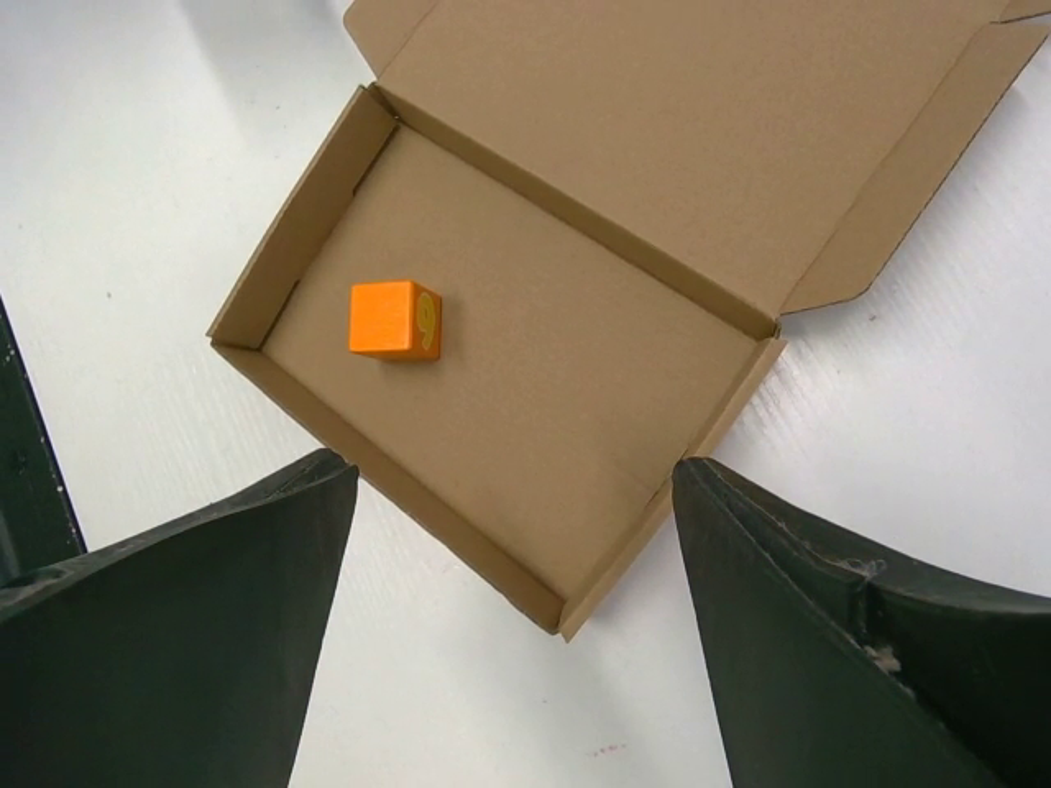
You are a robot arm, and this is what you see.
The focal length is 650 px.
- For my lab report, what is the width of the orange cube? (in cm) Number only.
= 3.8
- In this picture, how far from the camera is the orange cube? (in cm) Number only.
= 25.9
